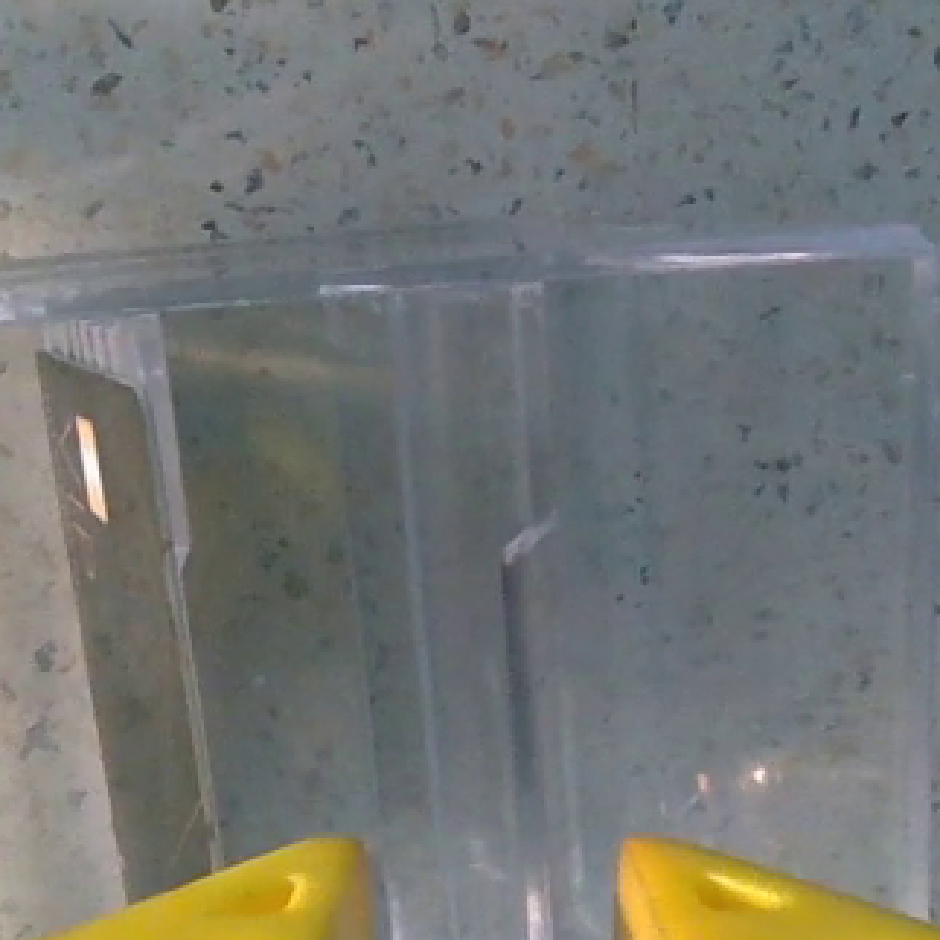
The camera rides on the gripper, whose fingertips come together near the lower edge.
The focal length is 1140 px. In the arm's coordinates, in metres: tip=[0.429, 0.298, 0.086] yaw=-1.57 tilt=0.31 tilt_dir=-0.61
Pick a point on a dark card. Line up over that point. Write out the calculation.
Dark card: at (117, 650)
Spot straight below the gripper: (399, 617)
Offset right in the image ~ -0.039 m
Offset up in the image ~ -0.003 m
Image right, in the arm's axes = (cos(yaw), sin(yaw)) = (cos(-1.57), sin(-1.57)) = (0.001, -1.000)
Image up, in the arm's axes = (-sin(yaw), cos(yaw)) = (1.000, 0.001)
Move = offset right * image right + offset up * image up = -0.039 * (0.001, -1.000) + (-0.003) * (1.000, 0.001) = (-0.003, 0.039) m
Goal = tip + move = (0.429, 0.298) + (-0.003, 0.039) = (0.426, 0.337) m
Distance to move = sqrt((-0.003)**2 + 0.039**2) = 0.039 m
Lined up before the move (within 0.02 m)? 0.039 >= 0.02, so no
